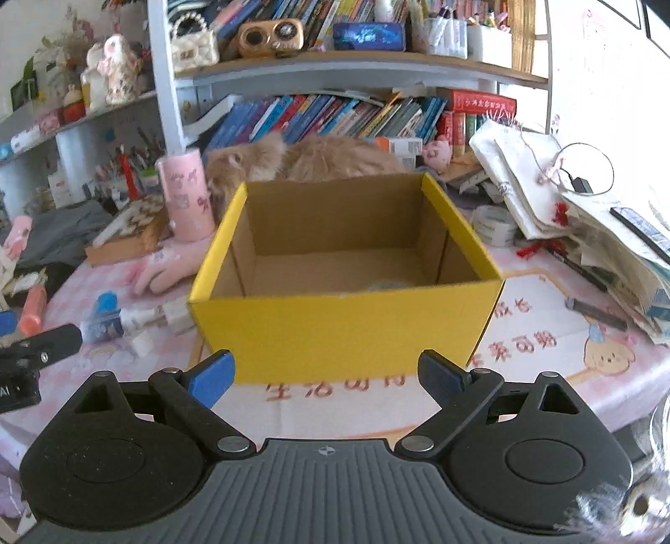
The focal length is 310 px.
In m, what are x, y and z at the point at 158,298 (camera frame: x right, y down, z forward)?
(-0.238, 0.029, 0.405)

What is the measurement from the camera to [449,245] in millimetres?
313

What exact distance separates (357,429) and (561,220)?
0.50m

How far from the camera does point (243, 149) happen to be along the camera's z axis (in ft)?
1.68

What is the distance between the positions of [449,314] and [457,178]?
0.51 meters

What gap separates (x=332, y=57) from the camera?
535 millimetres

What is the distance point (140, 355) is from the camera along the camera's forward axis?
12.29 inches

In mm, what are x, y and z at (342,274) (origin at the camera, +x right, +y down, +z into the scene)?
(24, -5, 402)

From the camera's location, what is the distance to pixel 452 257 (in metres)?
0.31

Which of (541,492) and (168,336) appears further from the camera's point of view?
(168,336)

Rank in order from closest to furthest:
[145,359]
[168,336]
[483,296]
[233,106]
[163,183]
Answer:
[483,296] < [145,359] < [168,336] < [163,183] < [233,106]

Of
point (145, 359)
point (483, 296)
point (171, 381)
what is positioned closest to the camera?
point (171, 381)

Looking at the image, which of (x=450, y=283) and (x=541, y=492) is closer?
(x=541, y=492)

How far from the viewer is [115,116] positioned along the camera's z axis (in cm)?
76.8

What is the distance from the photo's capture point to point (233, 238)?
0.32 m

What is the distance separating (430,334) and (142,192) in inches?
31.14

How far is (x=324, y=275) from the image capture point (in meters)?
0.40

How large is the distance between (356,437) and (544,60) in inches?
37.52

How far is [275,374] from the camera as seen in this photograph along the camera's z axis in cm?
26.7

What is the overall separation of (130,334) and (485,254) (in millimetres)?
372

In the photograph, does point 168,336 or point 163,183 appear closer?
point 168,336

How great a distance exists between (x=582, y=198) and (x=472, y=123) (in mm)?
445

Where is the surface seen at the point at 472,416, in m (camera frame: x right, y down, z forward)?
(0.034, 0.032, 0.061)
